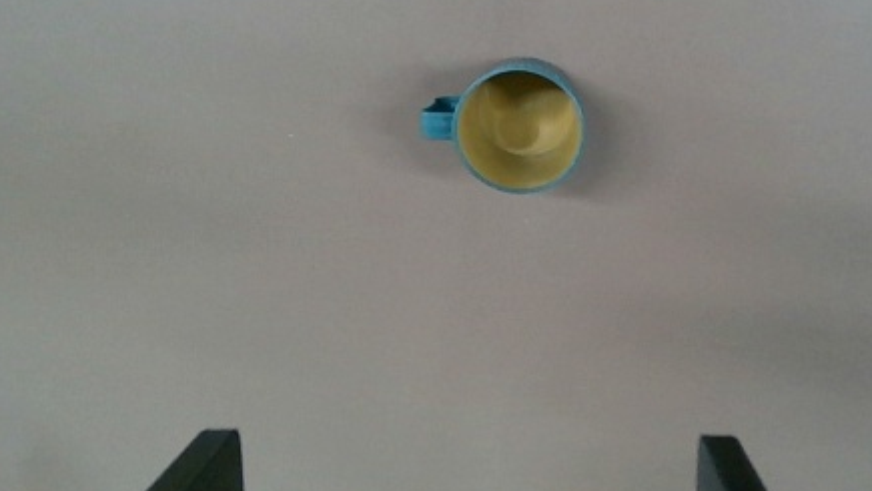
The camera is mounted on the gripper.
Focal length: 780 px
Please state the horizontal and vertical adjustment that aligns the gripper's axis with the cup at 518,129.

right: 0.3in / up: 1.6in

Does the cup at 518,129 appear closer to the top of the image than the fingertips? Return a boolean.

true

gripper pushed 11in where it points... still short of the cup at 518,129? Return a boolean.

true

